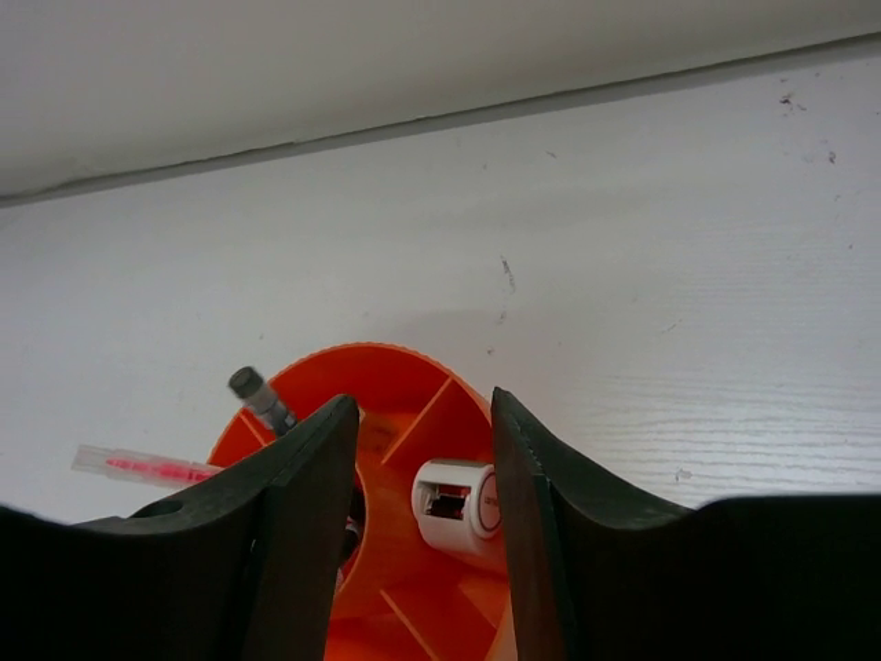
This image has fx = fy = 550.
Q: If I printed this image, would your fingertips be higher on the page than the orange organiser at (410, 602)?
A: yes
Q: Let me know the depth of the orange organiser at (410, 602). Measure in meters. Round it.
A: 0.19 meters
